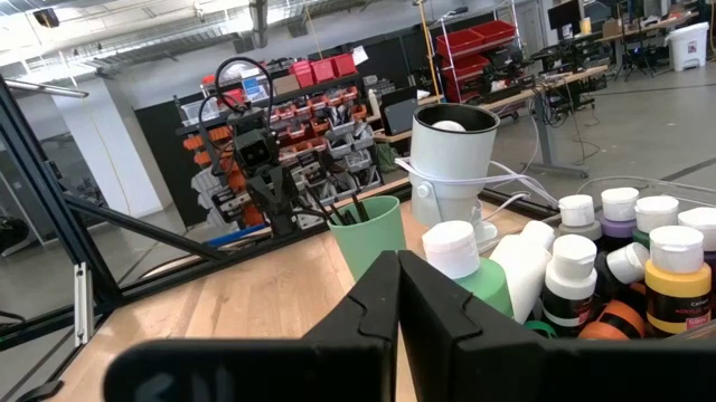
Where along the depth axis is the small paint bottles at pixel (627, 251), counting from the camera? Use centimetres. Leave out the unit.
29.0

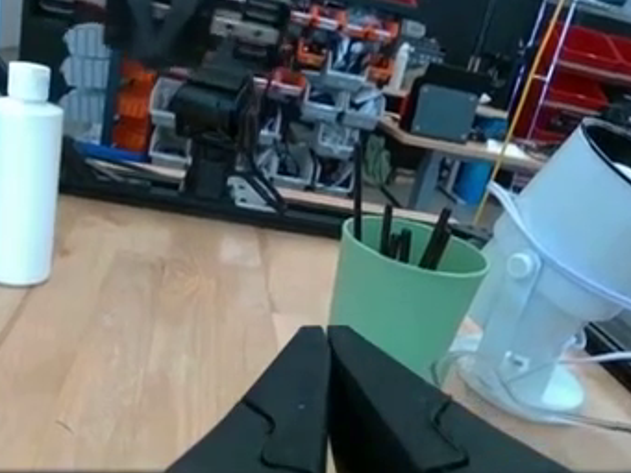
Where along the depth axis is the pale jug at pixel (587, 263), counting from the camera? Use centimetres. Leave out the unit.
39.8

